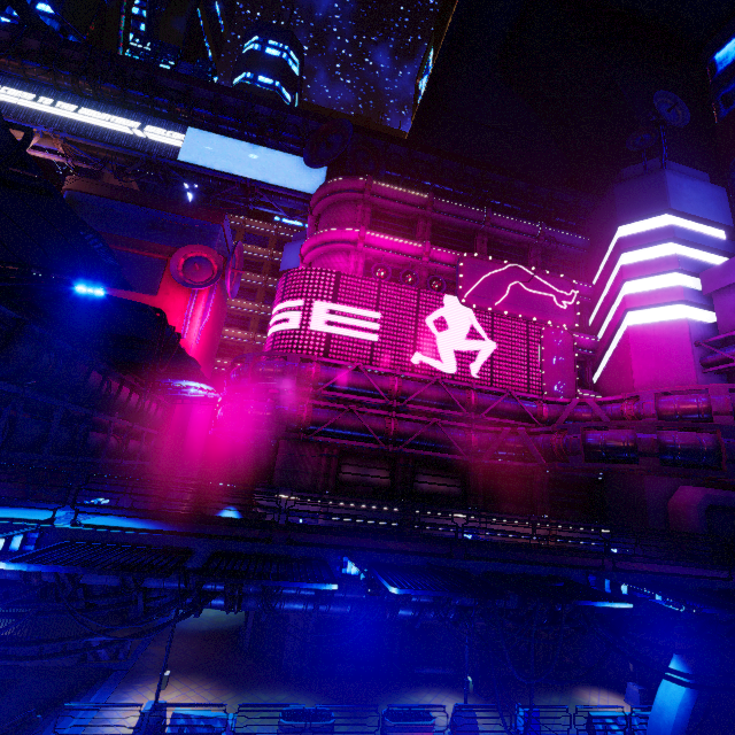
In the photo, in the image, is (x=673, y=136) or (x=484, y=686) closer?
(x=484, y=686)

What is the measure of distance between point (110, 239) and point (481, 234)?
103ft

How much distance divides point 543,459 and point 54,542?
20.2m

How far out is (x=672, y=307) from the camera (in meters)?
25.9

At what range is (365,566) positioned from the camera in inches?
398

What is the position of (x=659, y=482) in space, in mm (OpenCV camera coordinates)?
(18354, 7248, 23078)

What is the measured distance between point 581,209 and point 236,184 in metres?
37.1

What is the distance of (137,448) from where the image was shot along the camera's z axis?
80.1 ft

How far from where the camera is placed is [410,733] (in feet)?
50.6

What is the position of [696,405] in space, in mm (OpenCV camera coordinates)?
(16829, 1968, 18797)

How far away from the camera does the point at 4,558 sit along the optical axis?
9.29 m

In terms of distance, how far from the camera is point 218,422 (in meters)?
23.7

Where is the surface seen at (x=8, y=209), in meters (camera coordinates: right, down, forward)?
(-7.29, -3.21, 7.47)

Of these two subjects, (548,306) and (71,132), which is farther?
(71,132)

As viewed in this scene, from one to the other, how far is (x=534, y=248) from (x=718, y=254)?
42.4 ft

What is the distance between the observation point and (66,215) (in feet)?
24.1

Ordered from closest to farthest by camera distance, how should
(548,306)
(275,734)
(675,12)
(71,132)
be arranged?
(275,734) → (548,306) → (71,132) → (675,12)

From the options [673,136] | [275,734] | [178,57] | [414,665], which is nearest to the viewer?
[275,734]

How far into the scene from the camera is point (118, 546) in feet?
29.2

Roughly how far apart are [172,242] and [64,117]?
13.3 meters

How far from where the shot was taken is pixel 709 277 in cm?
2484

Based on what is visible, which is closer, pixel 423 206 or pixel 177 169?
pixel 423 206

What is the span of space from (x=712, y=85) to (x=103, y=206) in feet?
188
